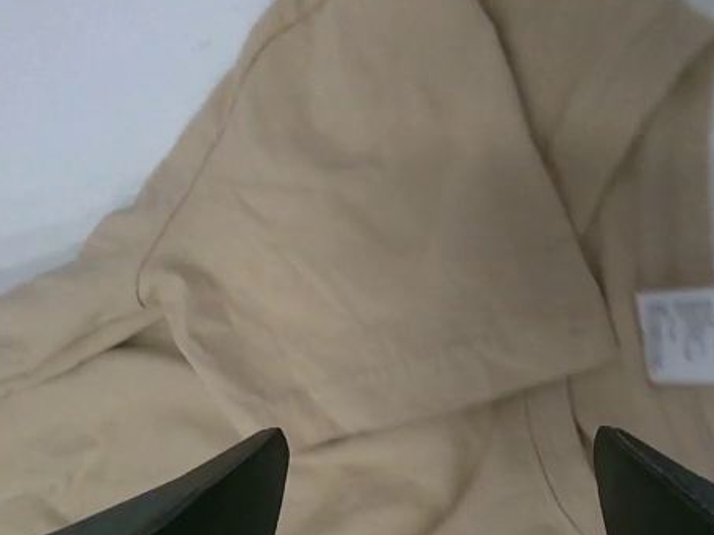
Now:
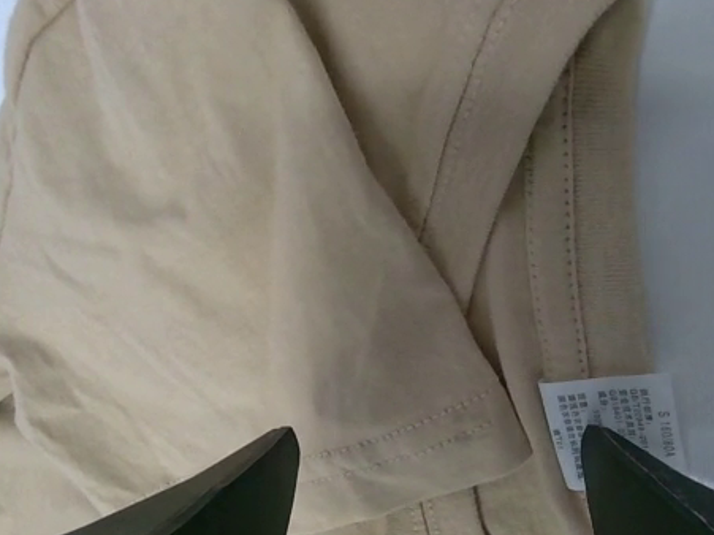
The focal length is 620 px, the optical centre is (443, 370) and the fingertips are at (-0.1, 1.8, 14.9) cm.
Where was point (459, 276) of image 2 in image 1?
[580, 216]
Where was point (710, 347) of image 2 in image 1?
out of view
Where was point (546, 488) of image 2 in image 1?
[629, 377]
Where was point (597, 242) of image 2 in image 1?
[684, 196]
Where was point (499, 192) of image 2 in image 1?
[619, 157]
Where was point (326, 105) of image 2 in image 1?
[509, 94]
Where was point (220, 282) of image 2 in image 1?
[396, 217]
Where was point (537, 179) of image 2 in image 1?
[646, 150]
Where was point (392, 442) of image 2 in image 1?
[518, 334]
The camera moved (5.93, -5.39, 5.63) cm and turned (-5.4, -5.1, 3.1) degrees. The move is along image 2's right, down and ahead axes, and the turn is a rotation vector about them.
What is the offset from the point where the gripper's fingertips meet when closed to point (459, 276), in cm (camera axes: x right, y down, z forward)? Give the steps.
Match in image 1: (580, 216)
Lens distortion: small
Corrected for the turn = (580, 216) rotated by (5.4, 5.1, -3.1) degrees = (634, 138)
Shift in x = 634 − 459 = 175 px
Pixels from centre = 634 − 443 = 191 px
Depth = (focal length × move right − pixels from centre × move ahead) ÷ shift = (620 × 5.93 − 191 × 5.63) ÷ 175 = (3676.6 − 1075.33) ÷ 175 = 2601.27 ÷ 175 = 14.9 cm
Right of the camera = (x − centre x) × depth ÷ focal length = (459 − 443) × 14.9 ÷ 620 = 0.4 cm
Down from the camera = (y − centre y) × depth ÷ focal length = (276 − 370) × 14.9 ÷ 620 = -2.3 cm
Offset = (right, down, depth) − fingertips = (0.4, -2.3, 14.9) − (-0.1, 1.8, 14.9) = (0.5, -4.1, 0.0) cm
Between the fingers? no
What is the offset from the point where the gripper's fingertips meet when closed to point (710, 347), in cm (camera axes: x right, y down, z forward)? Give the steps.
Match in image 1: out of view, so can't triangulate
Depth ≈ 13.7 cm
Right of the camera = (x − centre x) × depth ÷ focal length = (710 − 443) × 13.7 ÷ 620 = 5.9 cm
Down from the camera = (y − centre y) × depth ÷ focal length = (347 − 370) × 13.7 ÷ 620 = -0.5 cm
Offset = (right, down, depth) − fingertips = (5.9, -0.5, 13.7) − (-0.1, 1.8, 14.9) = (6.0, -2.3, -1.2) cm
Between the fingers? no
